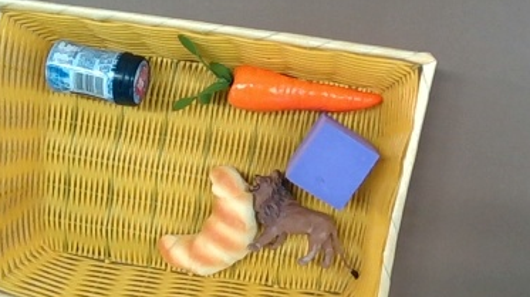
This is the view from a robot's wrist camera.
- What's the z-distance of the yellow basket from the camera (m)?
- 0.556 m
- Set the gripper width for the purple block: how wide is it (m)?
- 0.065 m
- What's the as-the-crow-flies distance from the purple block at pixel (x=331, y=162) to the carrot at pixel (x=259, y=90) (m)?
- 0.095 m
